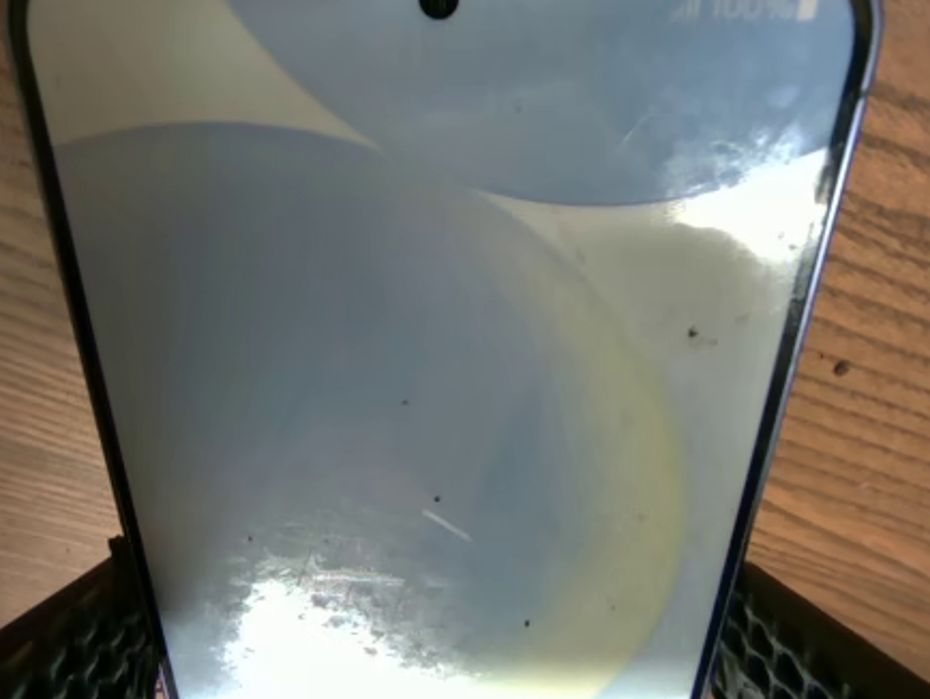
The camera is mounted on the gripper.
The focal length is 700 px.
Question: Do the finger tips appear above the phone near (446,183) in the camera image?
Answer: No.

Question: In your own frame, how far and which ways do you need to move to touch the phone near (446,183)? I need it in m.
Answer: For the jaws to reach the phone near (446,183), they need to travel 0.001 metres right, 0.057 metres up and 0.007 metres back.

